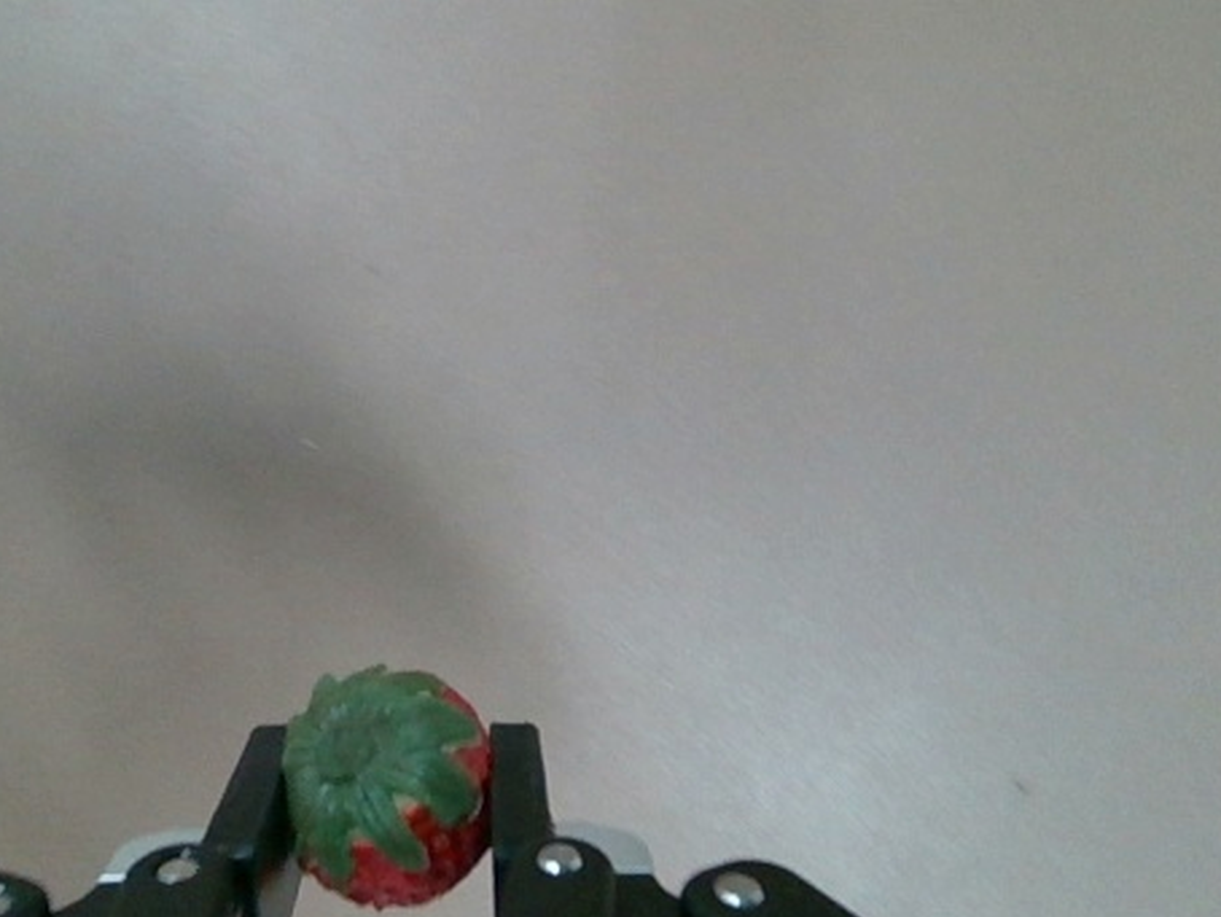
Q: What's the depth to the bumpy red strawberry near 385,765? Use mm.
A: 138 mm.
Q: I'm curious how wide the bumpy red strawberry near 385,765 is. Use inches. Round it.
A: 1 in.
